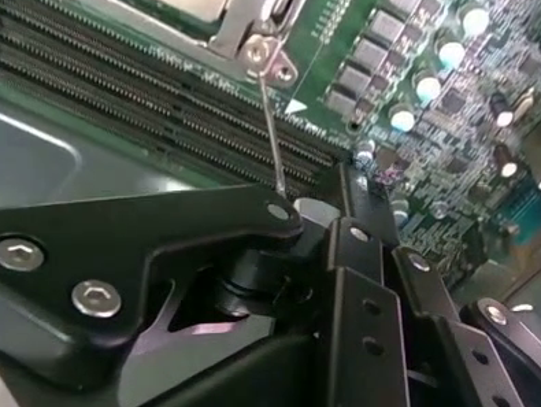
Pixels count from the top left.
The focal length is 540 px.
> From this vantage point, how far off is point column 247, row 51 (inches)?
7.4
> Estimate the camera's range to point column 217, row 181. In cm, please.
22.8
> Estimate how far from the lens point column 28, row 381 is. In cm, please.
7.0
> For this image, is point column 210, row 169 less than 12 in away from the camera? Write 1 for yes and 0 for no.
1
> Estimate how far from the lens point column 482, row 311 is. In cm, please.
11.2
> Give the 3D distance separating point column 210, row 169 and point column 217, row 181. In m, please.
0.006
